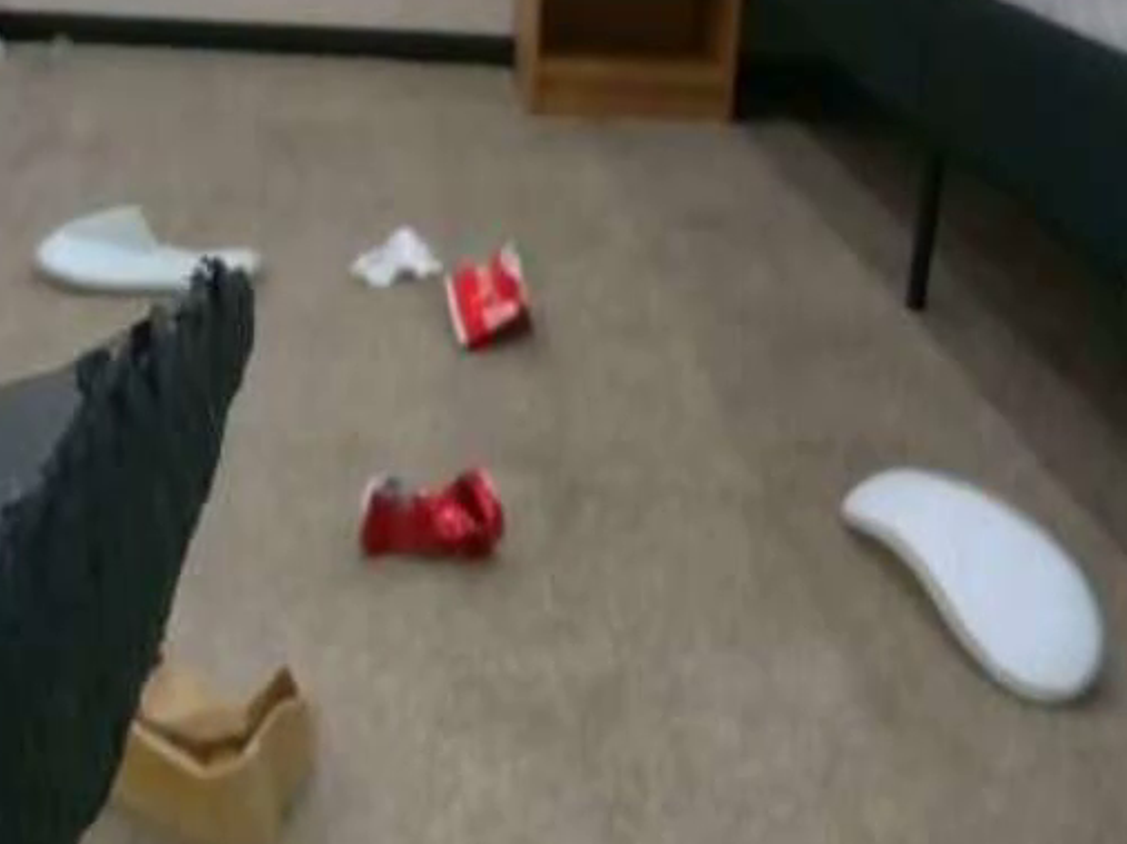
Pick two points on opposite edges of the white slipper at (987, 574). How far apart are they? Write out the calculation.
Actual size ≈ 10.7 cm
Opposite edges: (943, 615), (1038, 528)
Apparent size = √((1038 - 943)² + (615 - 528)²) = 129 px
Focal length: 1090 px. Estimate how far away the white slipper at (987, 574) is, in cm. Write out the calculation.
Distance = focal length · actual size / apparent size = 1090 · 10.7 / 129 = 90.4 cm
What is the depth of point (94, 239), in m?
1.309
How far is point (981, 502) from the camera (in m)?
0.958
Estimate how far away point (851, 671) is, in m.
0.859
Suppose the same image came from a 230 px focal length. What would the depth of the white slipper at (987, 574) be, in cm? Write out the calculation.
Distance = focal length · actual size / apparent size = 230 · 10.7 / 129 = 19.1 cm
